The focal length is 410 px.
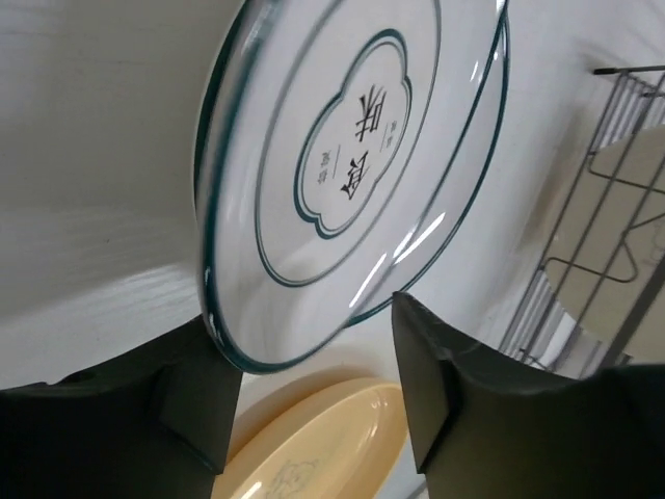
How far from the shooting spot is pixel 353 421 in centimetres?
30.2

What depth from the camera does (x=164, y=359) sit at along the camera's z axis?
85 mm

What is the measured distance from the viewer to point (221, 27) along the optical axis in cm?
11.7

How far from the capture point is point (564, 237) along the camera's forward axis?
36.1 cm

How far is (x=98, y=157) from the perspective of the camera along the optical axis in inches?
4.46

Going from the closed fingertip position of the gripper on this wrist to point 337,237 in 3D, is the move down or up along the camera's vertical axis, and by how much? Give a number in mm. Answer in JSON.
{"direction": "up", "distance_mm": 24}

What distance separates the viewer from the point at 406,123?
0.604ft

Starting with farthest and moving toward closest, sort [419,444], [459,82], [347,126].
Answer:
[459,82] > [347,126] > [419,444]

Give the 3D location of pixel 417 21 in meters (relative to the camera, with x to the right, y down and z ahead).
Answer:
(0.032, -0.091, 0.157)

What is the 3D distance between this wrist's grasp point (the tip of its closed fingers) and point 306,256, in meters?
0.027

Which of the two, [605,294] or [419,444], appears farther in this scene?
[605,294]

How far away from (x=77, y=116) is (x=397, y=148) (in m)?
0.128

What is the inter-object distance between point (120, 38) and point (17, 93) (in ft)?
0.091

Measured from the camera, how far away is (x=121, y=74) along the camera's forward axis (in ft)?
0.352

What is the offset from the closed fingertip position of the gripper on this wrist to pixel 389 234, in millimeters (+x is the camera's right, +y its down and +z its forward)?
(34, -27, 67)

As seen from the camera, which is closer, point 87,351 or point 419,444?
point 419,444

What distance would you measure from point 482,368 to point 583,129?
1.223 ft

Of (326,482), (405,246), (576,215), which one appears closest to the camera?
(405,246)

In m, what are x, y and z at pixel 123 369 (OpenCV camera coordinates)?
(-0.041, 0.022, 0.078)

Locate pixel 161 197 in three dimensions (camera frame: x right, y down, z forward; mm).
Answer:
(-56, -19, 130)

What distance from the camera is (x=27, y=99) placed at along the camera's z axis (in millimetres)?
97

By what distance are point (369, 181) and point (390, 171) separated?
1.4 centimetres

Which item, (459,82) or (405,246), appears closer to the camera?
(459,82)

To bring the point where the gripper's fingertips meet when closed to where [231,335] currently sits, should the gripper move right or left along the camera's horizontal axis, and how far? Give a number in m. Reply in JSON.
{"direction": "left", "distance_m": 0.025}

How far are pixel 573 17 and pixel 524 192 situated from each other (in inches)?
5.05

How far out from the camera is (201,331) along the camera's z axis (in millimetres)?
104

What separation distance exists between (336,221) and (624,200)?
27.9 cm
